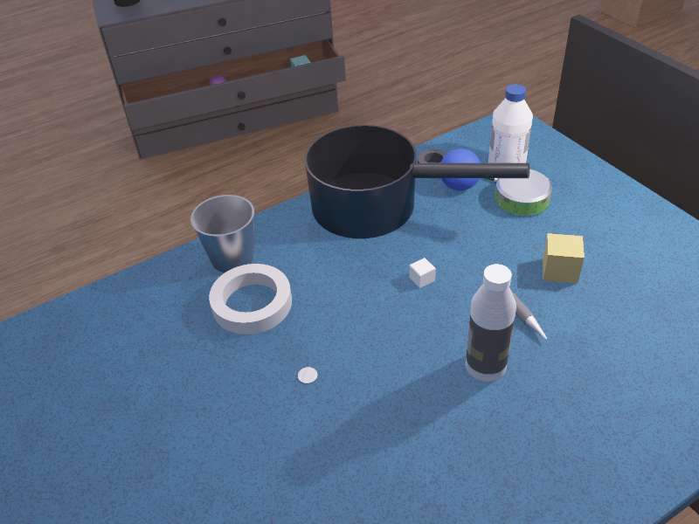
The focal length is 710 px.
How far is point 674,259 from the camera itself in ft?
3.35

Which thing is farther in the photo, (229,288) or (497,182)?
(497,182)

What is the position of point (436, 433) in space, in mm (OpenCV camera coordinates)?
(102, 202, 837)

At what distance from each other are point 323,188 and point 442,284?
0.22 m

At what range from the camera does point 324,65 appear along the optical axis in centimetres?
250.5

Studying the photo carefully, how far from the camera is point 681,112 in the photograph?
1.18 metres

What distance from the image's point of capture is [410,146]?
110.2cm

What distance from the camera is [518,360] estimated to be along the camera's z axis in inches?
35.73

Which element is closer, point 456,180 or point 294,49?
point 456,180

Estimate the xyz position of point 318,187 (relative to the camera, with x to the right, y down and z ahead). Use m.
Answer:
(-0.046, -0.110, 1.053)

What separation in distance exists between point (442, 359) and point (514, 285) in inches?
6.68

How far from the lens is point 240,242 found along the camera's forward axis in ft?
3.30

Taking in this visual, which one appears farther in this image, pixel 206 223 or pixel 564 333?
pixel 206 223

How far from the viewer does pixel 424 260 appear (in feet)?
3.31

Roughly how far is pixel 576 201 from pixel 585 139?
0.32 m

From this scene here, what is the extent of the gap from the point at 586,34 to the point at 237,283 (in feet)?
2.56

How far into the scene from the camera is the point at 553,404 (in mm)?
857
